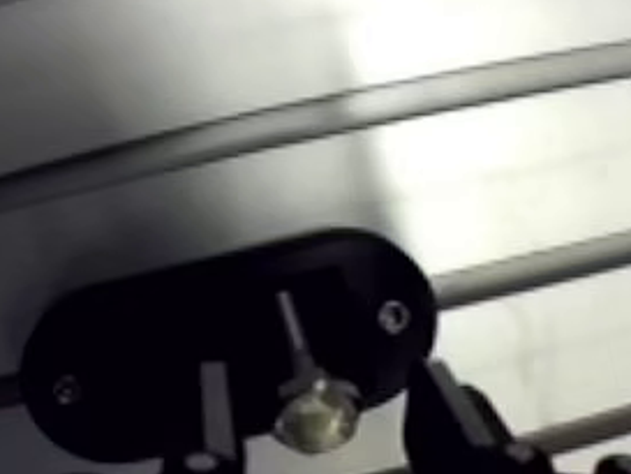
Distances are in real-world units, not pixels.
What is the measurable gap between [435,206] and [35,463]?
0.123 meters

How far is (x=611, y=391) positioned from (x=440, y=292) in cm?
6.0

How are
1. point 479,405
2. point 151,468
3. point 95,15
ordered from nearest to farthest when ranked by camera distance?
point 479,405
point 95,15
point 151,468

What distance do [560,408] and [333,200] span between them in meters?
0.087

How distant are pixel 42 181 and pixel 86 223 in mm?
16

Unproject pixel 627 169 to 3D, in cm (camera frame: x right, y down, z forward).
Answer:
(8.5, -1.9, 22.9)

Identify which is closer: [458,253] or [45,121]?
[45,121]

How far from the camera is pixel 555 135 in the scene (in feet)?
0.738

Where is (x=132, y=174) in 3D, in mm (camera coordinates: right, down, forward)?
(-45, -16, 216)

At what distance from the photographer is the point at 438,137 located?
221mm

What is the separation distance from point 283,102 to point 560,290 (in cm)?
8.9

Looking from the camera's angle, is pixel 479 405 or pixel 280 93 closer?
pixel 479 405

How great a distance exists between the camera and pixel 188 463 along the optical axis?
0.132 m

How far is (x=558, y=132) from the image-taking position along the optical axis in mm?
225

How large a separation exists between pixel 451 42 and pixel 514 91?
2.2 centimetres

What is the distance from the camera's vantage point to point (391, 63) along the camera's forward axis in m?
0.215

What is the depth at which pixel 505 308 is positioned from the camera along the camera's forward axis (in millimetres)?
231

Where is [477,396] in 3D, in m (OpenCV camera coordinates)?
(0.032, 0.031, 0.171)

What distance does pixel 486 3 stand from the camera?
21.6 centimetres

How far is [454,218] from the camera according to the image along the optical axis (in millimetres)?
225

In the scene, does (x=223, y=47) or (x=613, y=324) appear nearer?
(x=223, y=47)

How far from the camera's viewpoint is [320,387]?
0.175 meters

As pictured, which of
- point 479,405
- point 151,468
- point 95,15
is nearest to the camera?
point 479,405
